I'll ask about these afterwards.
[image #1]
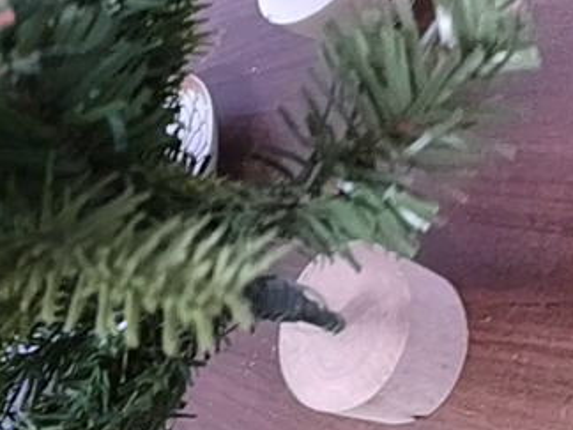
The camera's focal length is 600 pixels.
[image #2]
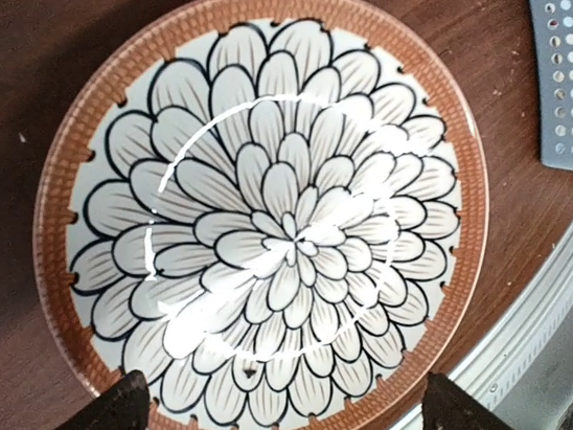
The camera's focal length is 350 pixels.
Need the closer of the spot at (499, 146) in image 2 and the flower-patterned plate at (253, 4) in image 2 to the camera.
That would be the flower-patterned plate at (253, 4) in image 2.
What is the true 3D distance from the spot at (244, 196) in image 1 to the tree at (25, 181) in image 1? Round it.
Close to 4 centimetres.
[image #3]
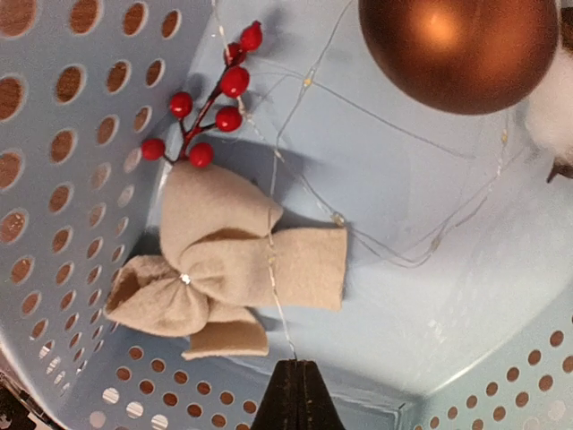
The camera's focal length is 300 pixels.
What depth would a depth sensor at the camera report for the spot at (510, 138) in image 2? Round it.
It's about 22 centimetres away.
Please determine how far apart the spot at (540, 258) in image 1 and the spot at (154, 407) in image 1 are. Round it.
Roughly 18 centimetres in a straight line.
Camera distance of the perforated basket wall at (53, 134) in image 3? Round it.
I'd say 5 centimetres.
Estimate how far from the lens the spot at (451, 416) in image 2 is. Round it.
About 7 centimetres.
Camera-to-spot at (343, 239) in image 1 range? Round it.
Depth: 11 centimetres.
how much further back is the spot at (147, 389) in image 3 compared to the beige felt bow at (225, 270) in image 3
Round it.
By about 2 centimetres.
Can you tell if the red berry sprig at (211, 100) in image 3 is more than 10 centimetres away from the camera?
No.
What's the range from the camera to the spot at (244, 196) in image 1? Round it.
It's about 11 centimetres away.
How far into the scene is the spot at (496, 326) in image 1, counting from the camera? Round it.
Around 25 centimetres.
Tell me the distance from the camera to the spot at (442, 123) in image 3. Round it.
The depth is 9 centimetres.
